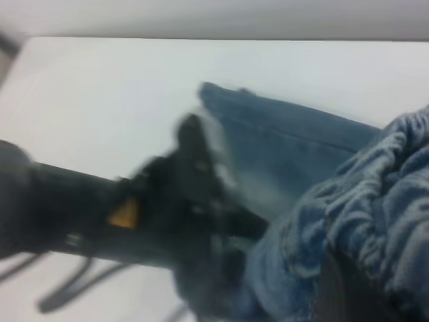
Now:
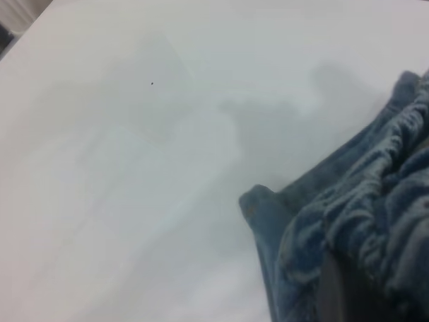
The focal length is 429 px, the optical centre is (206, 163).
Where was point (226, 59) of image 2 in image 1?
[142, 106]
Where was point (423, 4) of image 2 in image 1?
[254, 45]
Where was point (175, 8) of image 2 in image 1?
[106, 74]
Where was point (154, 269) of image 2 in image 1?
[109, 262]
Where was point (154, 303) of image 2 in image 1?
[111, 283]
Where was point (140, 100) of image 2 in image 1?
[90, 148]
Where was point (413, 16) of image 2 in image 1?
[248, 55]
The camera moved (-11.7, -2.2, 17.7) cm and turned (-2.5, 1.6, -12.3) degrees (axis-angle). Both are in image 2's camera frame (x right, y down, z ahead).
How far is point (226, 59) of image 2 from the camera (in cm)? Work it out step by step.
Match in image 1: (142, 106)
Lens distortion: small
Without the rotation = (142, 106) rotated by (2.5, -1.6, 12.3) degrees = (145, 73)
Parallax in x = 145 - 226 = -81 px
Pixels from centre = 145 - 206 = -61 px
Depth = (focal length * move right - pixels from centre * move ahead) / parallax = (429 * (-11.7) - (-61) * 17.7) / (-81) = (-5019.3 - (-1079.7)) / (-81) = -3939.6 / (-81) = 48.6 cm
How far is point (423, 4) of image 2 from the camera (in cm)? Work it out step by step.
Match in image 1: (254, 45)
Lens distortion: small
Without the rotation = (254, 45) rotated by (2.5, -1.6, 12.3) degrees = (269, 37)
Parallax in x = 269 - 423 = -154 px
Pixels from centre = 269 - 206 = 63 px
Depth = (focal length * move right - pixels from centre * move ahead) / parallax = (429 * (-11.7) - 63 * 17.7) / (-154) = (-5019.3 - 1115.1) / (-154) = -6134.4 / (-154) = 39.8 cm
